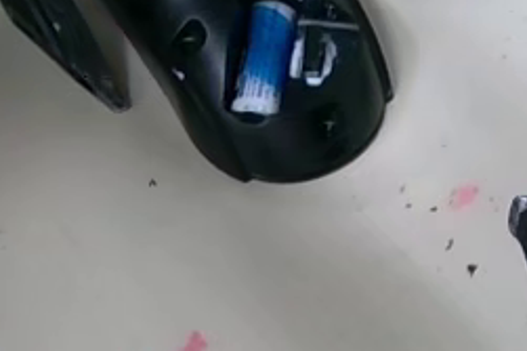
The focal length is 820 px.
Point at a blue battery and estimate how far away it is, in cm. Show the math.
Pixel: (261, 78)
Edges: (254, 114), (277, 2)
Size in pixels = √((277 - 254)² + (114 - 2)²) = 114 px
True size ≈ 3.1 cm
Distance from the camera = focal length · true size / size in pixels = 820 · 3.1 / 114 = 22.3 cm
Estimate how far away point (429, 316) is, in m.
0.195
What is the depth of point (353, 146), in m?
0.217
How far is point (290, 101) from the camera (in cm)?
21.0
